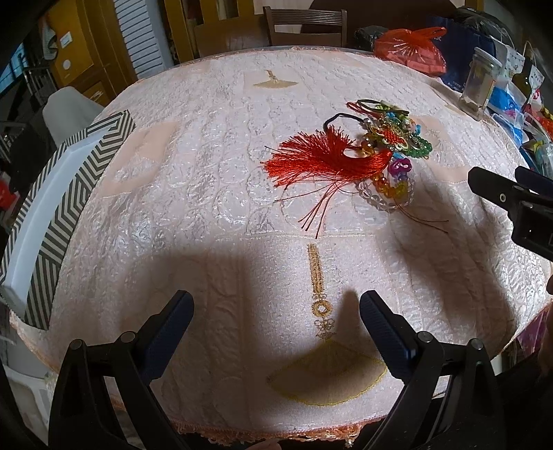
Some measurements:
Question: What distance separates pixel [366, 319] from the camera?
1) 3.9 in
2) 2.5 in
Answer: 1

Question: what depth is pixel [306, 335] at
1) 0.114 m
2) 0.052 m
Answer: 1

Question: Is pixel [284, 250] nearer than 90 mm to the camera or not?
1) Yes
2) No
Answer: 2

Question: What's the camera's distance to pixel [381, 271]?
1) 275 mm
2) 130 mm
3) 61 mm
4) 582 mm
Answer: 2

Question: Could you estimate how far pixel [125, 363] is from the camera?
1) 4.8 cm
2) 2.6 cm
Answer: 1

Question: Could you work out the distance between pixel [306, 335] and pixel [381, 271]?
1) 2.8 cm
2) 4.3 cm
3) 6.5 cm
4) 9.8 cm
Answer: 3

